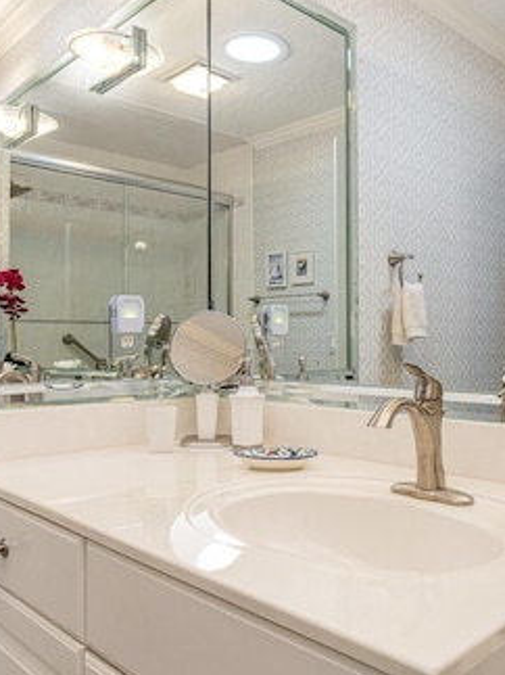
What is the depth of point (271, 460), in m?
1.152
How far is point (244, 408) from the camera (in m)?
1.331
